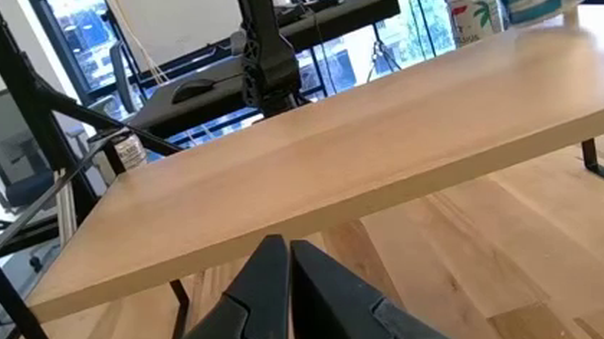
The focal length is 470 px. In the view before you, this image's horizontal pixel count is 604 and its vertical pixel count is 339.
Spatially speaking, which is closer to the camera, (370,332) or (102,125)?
(370,332)

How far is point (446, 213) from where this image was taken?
1.488 feet

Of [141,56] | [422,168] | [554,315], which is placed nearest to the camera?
[422,168]

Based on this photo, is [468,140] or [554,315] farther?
[554,315]

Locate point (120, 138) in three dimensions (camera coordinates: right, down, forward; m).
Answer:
(-0.236, -0.040, 0.581)

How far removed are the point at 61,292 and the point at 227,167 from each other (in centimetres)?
13.1

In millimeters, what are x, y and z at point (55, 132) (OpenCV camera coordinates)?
(-400, -60, 715)

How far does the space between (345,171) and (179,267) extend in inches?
3.84

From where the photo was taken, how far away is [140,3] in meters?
3.469

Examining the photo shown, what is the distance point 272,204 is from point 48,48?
3.799 meters

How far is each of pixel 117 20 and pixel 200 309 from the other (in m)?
3.569

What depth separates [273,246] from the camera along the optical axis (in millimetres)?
97

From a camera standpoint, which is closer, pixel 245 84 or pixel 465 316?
pixel 465 316

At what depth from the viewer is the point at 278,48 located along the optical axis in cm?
71.0

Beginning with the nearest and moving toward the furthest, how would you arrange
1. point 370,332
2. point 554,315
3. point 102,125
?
point 370,332
point 554,315
point 102,125

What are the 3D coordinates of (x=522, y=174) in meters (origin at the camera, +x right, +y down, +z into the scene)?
(0.212, 0.005, 0.475)

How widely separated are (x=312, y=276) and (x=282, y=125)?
28.0 centimetres

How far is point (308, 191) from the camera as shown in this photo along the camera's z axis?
0.780 feet

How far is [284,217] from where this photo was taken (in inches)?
8.74

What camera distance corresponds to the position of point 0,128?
3.238 meters

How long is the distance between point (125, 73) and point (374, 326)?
12.302 feet

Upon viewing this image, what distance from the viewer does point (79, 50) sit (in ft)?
11.714

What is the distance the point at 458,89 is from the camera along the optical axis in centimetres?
29.9
